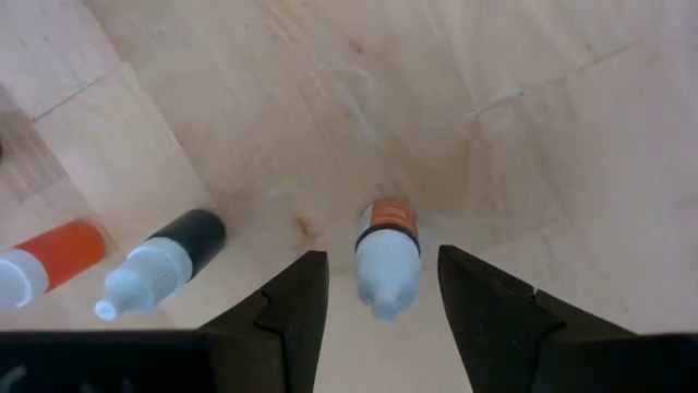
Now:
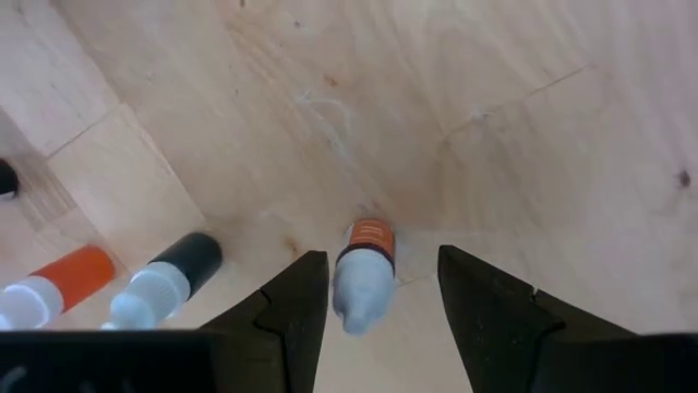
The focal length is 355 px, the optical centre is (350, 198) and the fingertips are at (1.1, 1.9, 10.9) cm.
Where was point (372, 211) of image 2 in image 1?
[392, 191]
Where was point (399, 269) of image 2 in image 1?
[423, 253]
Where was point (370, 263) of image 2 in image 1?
[395, 245]
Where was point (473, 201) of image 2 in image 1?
[500, 185]
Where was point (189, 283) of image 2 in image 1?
[191, 262]
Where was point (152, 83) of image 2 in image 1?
[157, 42]
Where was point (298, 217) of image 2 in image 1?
[311, 196]
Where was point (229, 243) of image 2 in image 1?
[235, 222]
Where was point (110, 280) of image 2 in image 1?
[101, 257]
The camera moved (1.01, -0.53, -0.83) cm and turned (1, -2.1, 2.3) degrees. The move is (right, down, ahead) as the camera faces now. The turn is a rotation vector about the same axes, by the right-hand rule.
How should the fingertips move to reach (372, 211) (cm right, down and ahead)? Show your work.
Match in image 1: (392, 191)
Lens distortion: small
With the camera's turn undone = (392, 191) rotated by (-1, 2.1, -2.3) degrees = (405, 195)
Disparity in x = 405 - 372 = 33 px
Pixels from centre = 405 - 350 = 55 px
Depth = (focal length · move right - pixels from centre · move ahead) / disparity = (355 · 1.01 - 55 · (-0.83)) / 33 = (358.55 - (-45.65)) / 33 = 404.2 / 33 = 12.2 cm
Right of the camera = (x - centre x) · depth / focal length = (372 - 350) · 12.2 / 355 = 0.8 cm
Down from the camera = (y - centre y) · depth / focal length = (211 - 198) · 12.2 / 355 = 0.4 cm
From the fingertips = (right, down, depth) - fingertips = (0.8, 0.4, 12.2) - (1.1, 1.9, 10.9) = (-0.3, -1.5, 1.3) cm
If I closed now, would that point be between the fingertips? no
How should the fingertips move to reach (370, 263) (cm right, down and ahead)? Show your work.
Match in image 1: (395, 245)
Lens distortion: small
With the camera's turn undone = (395, 245) rotated by (-1, 2.1, -2.3) degrees = (410, 249)
Disparity in x = 410 - 370 = 40 px
Pixels from centre = 410 - 350 = 60 px
Depth = (focal length · move right - pixels from centre · move ahead) / disparity = (355 · 1.01 - 60 · (-0.83)) / 40 = (358.55 - (-49.8)) / 40 = 408.35 / 40 = 10.2 cm
Right of the camera = (x - centre x) · depth / focal length = (370 - 350) · 10.2 / 355 = 0.6 cm
Down from the camera = (y - centre y) · depth / focal length = (263 - 198) · 10.2 / 355 = 1.9 cm
From the fingertips = (right, down, depth) - fingertips = (0.6, 1.9, 10.2) - (1.1, 1.9, 10.9) = (-0.5, 0.0, -0.7) cm
If I closed now, would that point be between the fingertips? yes
